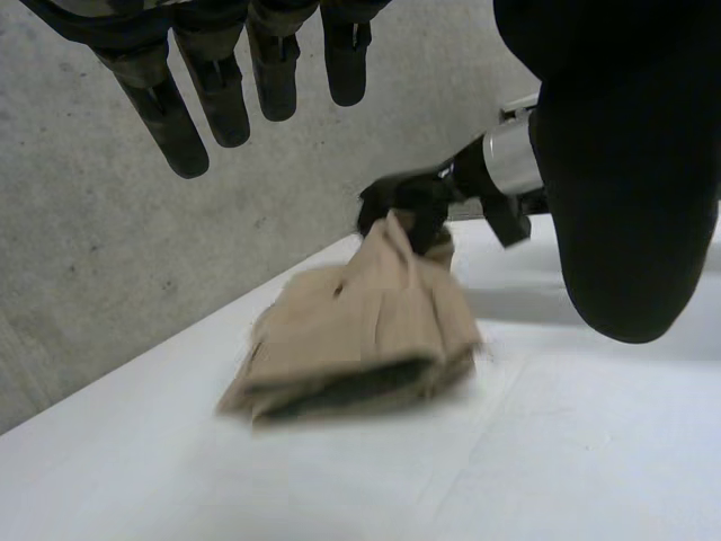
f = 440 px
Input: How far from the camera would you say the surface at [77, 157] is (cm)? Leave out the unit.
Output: 59.3
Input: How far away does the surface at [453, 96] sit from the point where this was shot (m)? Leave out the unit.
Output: 1.360
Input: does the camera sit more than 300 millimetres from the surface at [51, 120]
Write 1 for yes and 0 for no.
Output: 1
